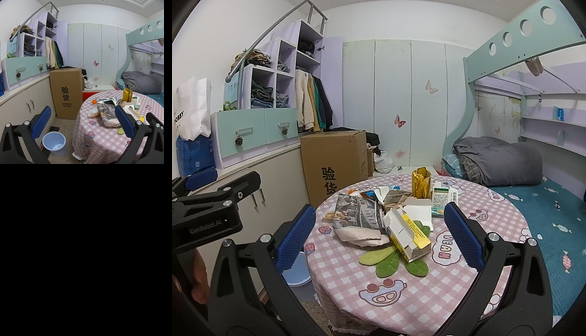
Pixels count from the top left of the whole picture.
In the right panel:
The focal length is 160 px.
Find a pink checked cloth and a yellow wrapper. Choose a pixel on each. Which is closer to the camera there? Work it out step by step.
Pink checked cloth: at (399, 292), depth ≈ 16.8 cm
Yellow wrapper: at (421, 182), depth ≈ 39.3 cm
Compare the depths: 16.8 < 39.3
Closer to the camera: pink checked cloth
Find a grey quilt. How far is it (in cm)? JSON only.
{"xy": [500, 160], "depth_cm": 99.5}
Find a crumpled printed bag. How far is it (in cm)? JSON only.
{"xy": [358, 218], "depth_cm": 30.7}
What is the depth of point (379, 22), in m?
1.367
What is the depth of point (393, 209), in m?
0.270
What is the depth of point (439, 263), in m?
0.215
